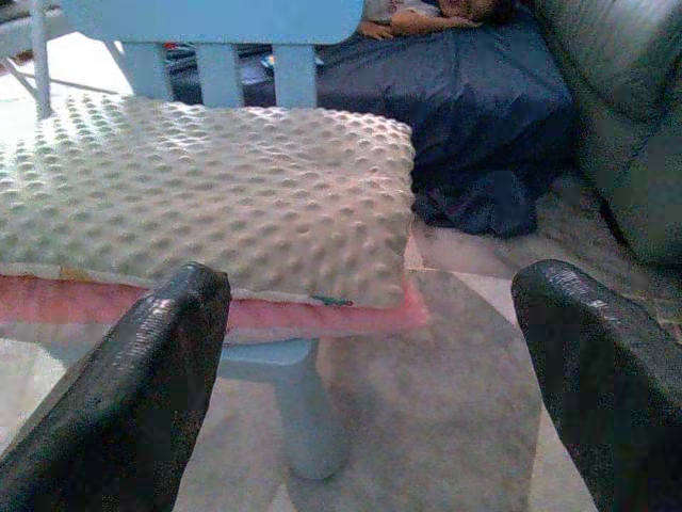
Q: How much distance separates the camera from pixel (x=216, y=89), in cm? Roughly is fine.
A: Looks like 50 cm.
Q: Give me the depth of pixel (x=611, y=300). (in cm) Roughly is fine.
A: Looks like 7 cm.
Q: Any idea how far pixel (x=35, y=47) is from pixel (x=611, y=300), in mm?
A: It comes to 890 mm.
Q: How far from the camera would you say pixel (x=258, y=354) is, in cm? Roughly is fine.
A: Roughly 38 cm.
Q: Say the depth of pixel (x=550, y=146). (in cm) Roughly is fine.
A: Estimated at 87 cm.
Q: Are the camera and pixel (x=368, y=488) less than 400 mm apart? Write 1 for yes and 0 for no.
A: 0
